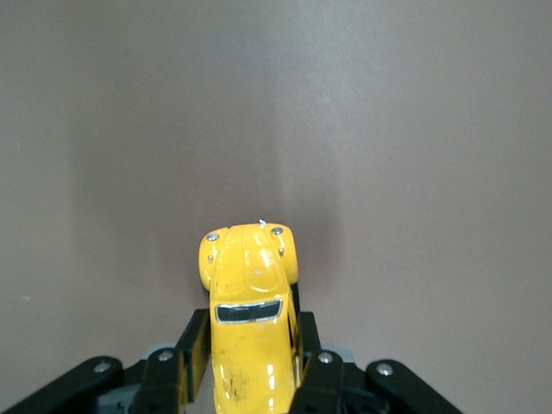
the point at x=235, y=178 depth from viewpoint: 0.181 m
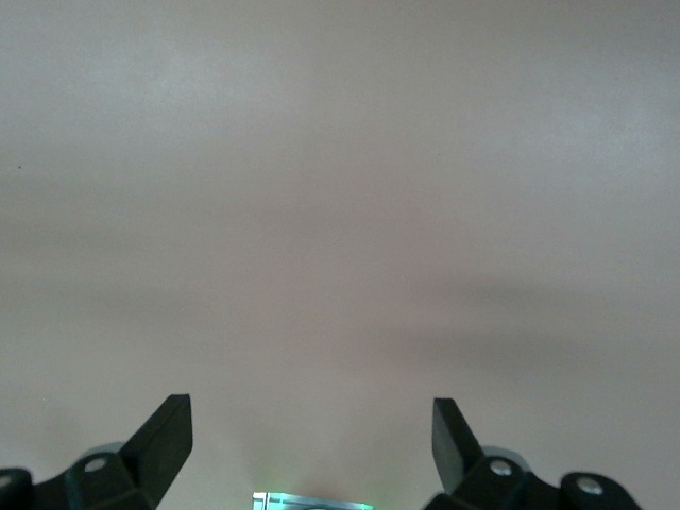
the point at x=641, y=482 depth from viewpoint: 0.628 m
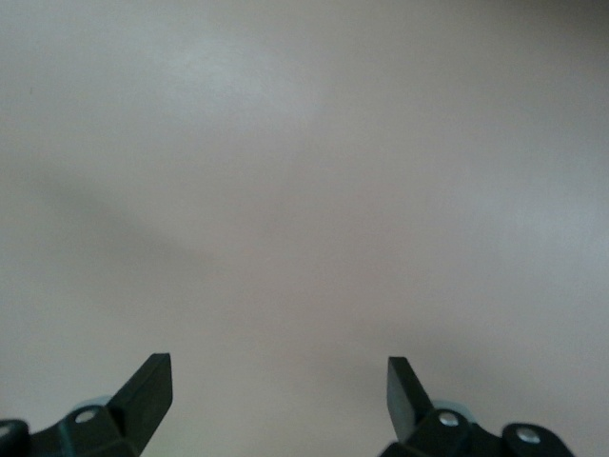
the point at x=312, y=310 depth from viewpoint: 0.500 m
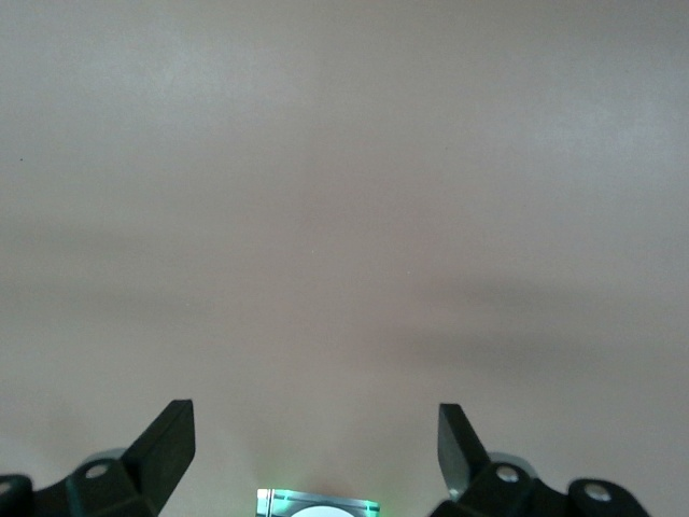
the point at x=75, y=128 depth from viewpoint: 0.543 m
